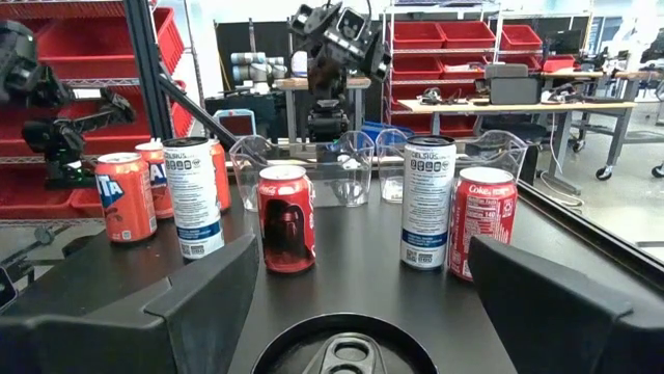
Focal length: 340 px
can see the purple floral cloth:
false
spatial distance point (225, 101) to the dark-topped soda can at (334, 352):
3.23 m
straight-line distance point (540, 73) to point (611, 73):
0.63 m
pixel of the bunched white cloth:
not in this picture
